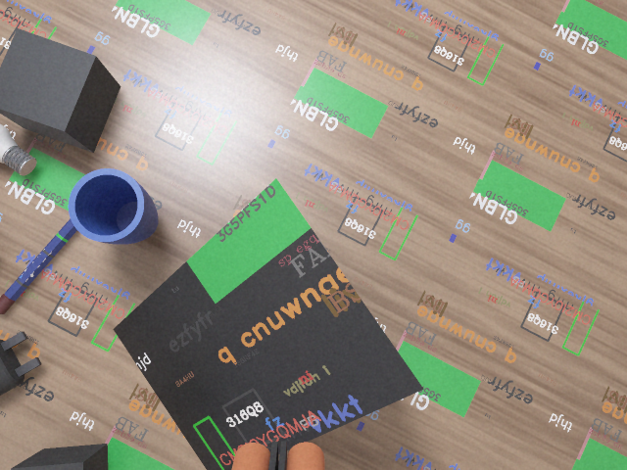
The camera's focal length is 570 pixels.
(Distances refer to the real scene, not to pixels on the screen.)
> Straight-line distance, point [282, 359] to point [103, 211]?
Roughly 17.8cm
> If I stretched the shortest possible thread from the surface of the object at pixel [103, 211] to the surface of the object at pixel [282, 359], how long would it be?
Roughly 3.6cm
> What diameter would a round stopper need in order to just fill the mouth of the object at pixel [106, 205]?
Roughly 4.0cm
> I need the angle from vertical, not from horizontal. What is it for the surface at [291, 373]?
Roughly 48°
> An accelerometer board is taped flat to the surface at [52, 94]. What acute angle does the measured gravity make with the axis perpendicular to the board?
Roughly 0°
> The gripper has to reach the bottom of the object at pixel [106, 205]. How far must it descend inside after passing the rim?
Roughly 6.7cm
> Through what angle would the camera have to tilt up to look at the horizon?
Roughly 83°
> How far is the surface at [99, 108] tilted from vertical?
Roughly 0°
